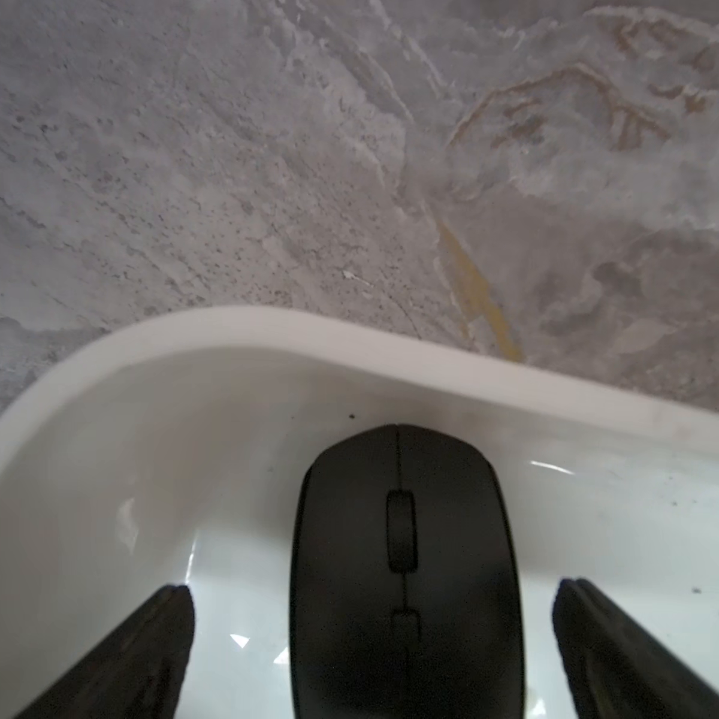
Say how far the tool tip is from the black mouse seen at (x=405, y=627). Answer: Around 1.5 cm to the black mouse seen at (x=405, y=627).
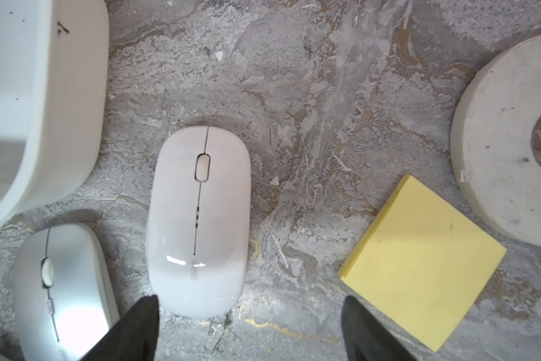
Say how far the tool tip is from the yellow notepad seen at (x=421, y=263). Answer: Around 12.5 cm to the yellow notepad seen at (x=421, y=263).
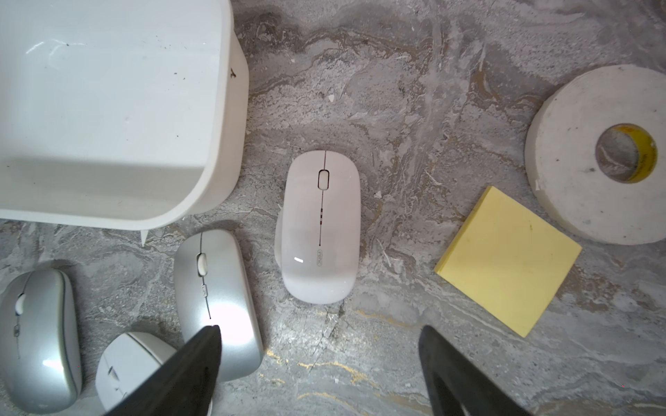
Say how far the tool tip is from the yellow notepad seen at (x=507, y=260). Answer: Around 16.2 cm to the yellow notepad seen at (x=507, y=260).
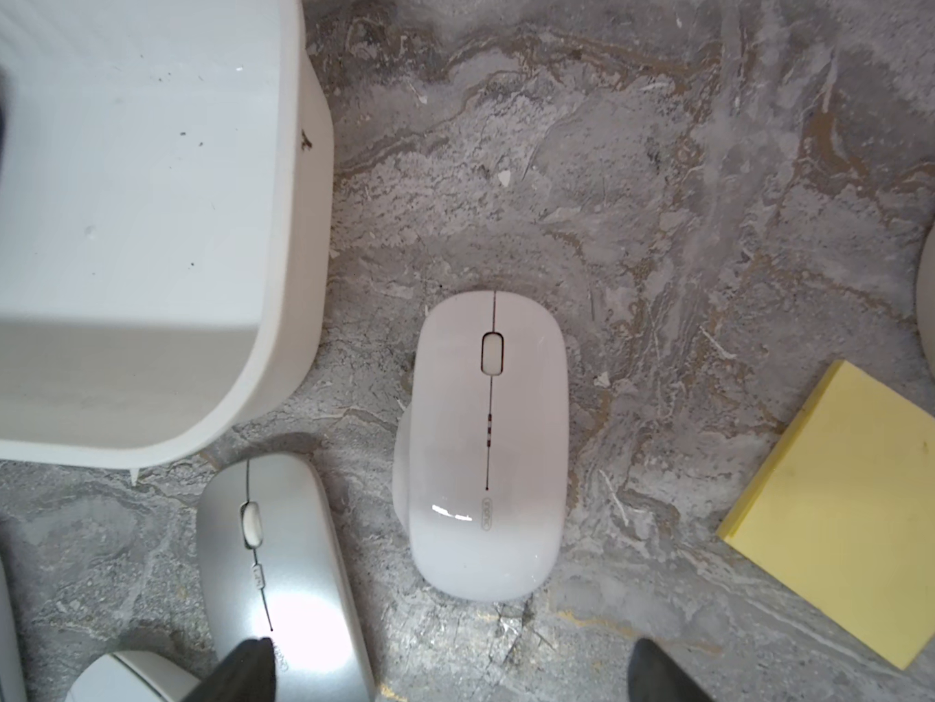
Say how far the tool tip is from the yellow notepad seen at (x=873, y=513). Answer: Around 17.0 cm to the yellow notepad seen at (x=873, y=513).
